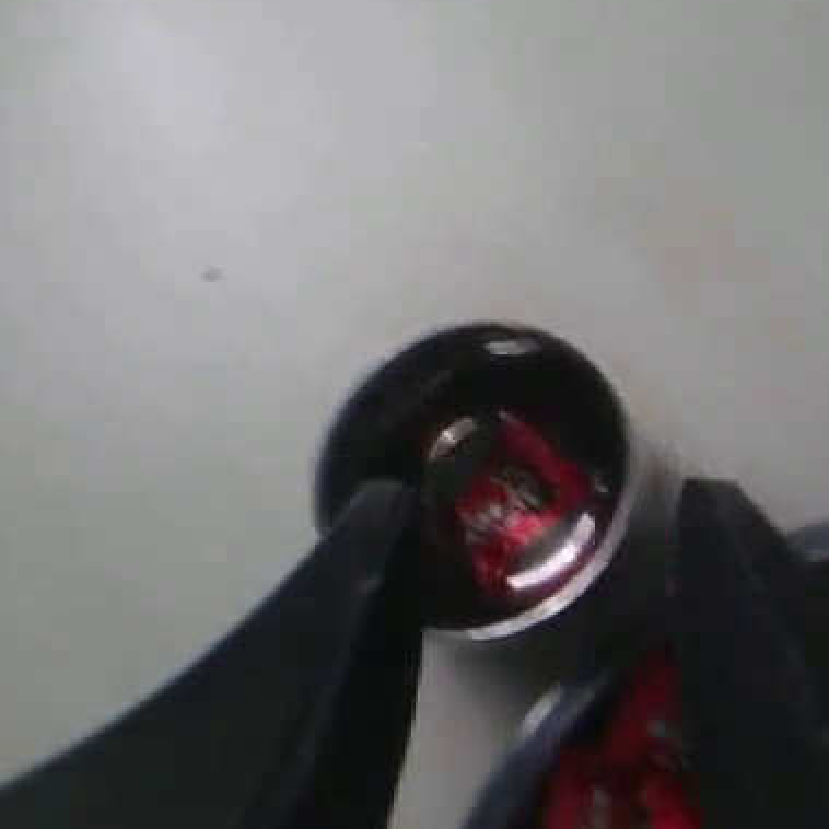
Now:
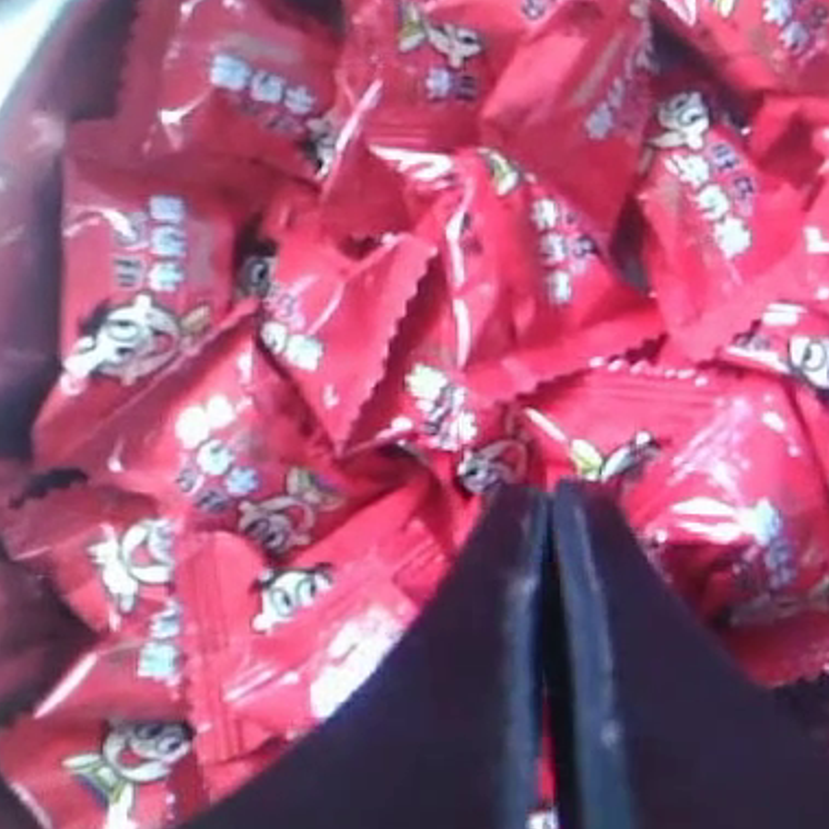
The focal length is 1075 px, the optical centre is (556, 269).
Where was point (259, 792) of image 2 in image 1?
on the gripper
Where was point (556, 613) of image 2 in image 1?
on the gripper
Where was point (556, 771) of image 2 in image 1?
on the gripper
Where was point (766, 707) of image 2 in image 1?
on the gripper
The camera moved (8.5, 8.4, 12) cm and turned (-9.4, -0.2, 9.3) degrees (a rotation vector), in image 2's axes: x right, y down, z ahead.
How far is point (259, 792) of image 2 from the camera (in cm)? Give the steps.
Same point in image 1: it moves with the camera, so can't triangulate
Depth by eye: about 6.2 cm
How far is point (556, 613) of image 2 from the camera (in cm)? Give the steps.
Same point in image 1: it moves with the camera, so can't triangulate
Depth by eye: about 9.5 cm
